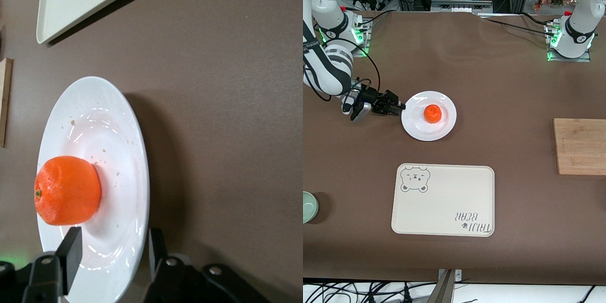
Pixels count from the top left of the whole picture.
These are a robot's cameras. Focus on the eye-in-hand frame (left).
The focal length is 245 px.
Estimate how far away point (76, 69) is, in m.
0.343
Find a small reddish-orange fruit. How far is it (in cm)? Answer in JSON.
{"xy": [68, 190], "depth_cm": 22.8}
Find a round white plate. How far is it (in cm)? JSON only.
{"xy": [118, 158], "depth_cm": 23.8}
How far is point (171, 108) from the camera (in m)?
0.199
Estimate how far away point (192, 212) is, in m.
0.177
